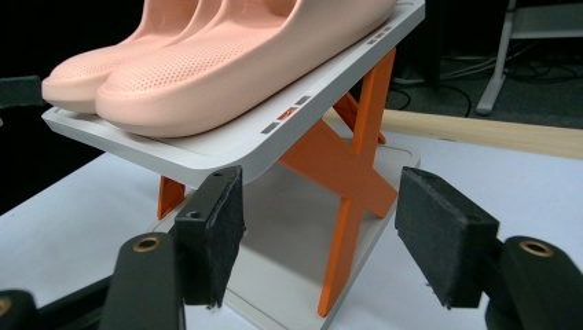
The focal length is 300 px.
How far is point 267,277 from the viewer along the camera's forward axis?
26.9 centimetres

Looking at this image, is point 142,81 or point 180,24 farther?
point 180,24

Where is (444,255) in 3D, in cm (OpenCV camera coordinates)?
(3.8, 2.2, 7.3)

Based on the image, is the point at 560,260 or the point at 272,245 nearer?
the point at 560,260

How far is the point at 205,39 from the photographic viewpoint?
7.06 inches

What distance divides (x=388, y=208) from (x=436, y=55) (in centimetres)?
145.6

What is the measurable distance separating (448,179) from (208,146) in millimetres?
279

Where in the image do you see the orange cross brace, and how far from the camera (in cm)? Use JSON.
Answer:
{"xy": [344, 171], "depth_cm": 19.3}

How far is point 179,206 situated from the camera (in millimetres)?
373

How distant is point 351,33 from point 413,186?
0.143m

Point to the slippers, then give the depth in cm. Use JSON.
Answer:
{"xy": [208, 70], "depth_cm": 14.4}

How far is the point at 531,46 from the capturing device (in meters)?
1.692

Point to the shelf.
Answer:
(227, 146)

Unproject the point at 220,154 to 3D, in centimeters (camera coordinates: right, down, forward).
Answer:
(-2.9, -0.5, 12.6)

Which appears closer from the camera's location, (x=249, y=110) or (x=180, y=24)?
(x=249, y=110)

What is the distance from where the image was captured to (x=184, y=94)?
13.8 cm

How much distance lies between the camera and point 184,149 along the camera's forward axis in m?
0.144

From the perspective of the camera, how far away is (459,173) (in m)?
0.325

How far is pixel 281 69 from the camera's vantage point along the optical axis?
164 mm

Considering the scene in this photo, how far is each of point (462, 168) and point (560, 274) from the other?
0.309m
